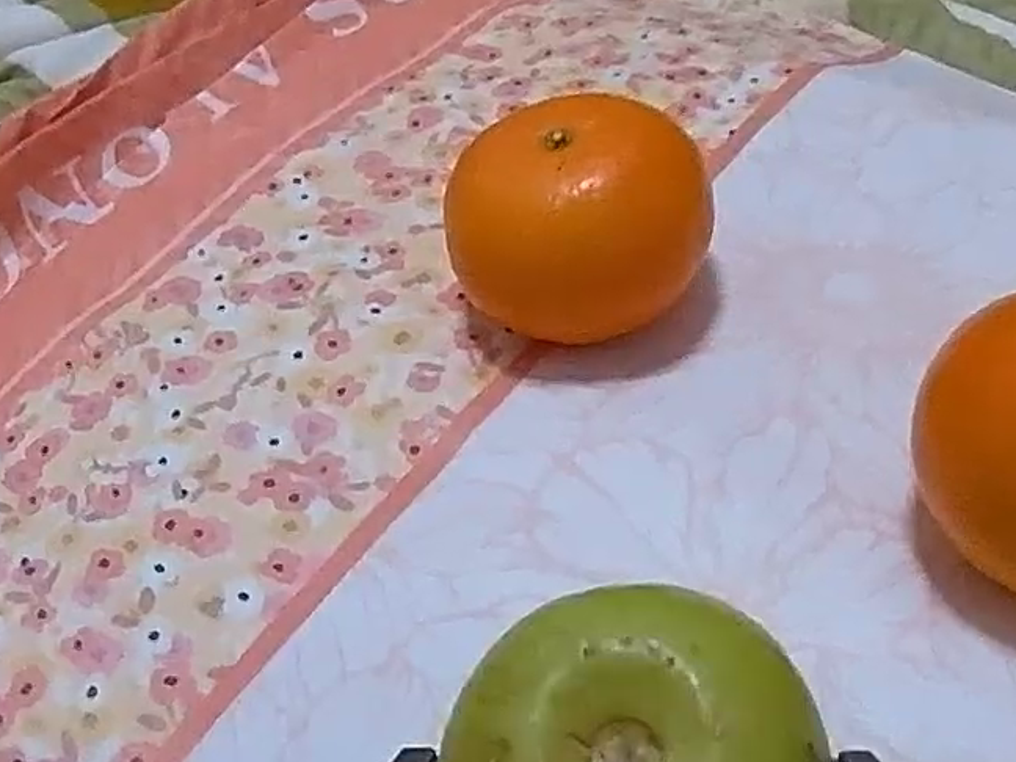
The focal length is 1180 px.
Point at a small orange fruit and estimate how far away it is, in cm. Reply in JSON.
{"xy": [582, 215], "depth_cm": 22.9}
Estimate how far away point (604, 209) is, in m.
0.229
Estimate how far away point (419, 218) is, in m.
0.291
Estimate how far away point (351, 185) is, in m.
0.302
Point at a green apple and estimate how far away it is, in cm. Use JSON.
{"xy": [634, 761], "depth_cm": 12.6}
